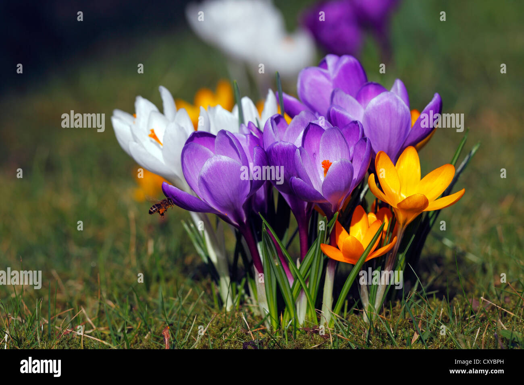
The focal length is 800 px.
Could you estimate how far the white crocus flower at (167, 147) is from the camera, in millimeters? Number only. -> 385
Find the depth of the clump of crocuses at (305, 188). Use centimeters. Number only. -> 35.9
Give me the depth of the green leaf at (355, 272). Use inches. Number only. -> 15.0
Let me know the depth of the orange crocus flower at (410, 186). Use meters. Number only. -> 0.381
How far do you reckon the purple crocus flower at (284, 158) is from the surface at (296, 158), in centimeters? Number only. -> 0.6
